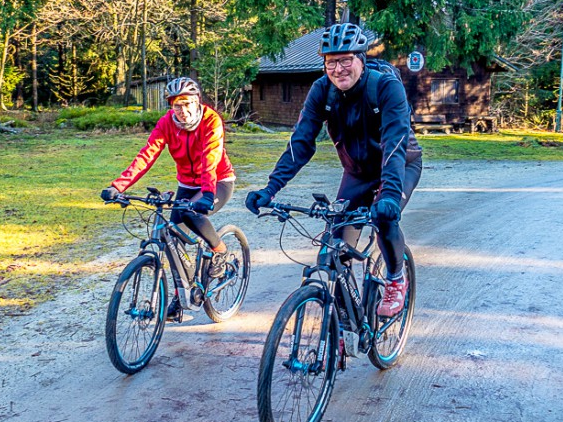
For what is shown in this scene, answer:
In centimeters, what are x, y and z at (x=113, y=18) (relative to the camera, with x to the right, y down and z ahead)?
(-862, -987, 3494)

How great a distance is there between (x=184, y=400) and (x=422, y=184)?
420 inches

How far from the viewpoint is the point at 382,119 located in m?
4.22

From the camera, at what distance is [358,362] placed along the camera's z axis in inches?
195

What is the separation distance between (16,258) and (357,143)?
18.1 feet

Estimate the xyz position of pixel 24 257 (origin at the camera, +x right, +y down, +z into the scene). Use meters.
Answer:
(-3.19, 0.58, 8.43)

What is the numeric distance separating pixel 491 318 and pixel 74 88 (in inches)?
1777

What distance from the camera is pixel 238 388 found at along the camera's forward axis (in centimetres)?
449

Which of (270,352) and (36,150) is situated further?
(36,150)

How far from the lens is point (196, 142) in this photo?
547cm

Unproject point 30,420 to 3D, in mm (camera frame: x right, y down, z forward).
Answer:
(-1506, 1256, 4078)

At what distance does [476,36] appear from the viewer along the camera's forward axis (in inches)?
869

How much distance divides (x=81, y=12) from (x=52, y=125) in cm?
680

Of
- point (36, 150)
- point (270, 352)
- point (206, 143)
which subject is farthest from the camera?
point (36, 150)

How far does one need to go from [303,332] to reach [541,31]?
131 ft

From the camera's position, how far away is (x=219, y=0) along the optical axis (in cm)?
3638

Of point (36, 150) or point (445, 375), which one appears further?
point (36, 150)

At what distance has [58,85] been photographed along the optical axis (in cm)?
4744

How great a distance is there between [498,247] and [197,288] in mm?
4307

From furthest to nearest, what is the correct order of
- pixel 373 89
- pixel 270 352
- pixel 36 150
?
1. pixel 36 150
2. pixel 373 89
3. pixel 270 352

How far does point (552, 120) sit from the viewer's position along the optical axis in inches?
1657

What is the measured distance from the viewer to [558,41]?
40.6 m

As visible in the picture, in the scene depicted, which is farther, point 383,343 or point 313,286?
point 383,343
